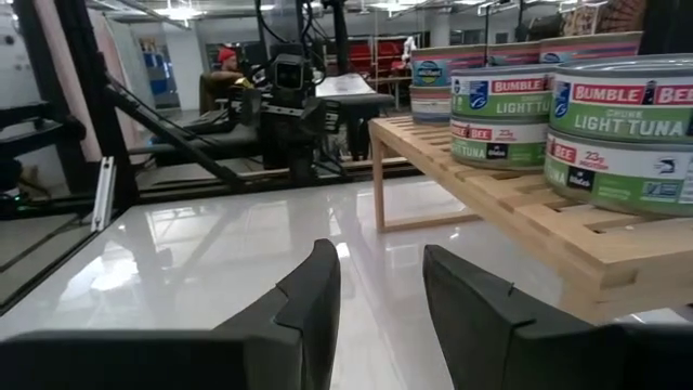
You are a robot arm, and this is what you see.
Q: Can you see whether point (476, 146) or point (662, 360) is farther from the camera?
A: Point (476, 146).
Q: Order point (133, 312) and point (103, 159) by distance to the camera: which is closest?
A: Point (133, 312).
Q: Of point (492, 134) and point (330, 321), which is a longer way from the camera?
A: Point (492, 134).
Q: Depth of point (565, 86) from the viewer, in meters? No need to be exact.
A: 0.16 meters.
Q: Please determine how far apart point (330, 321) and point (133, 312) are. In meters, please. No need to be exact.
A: 0.38 meters.
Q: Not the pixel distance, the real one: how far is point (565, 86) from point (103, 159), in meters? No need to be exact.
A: 0.73 meters.
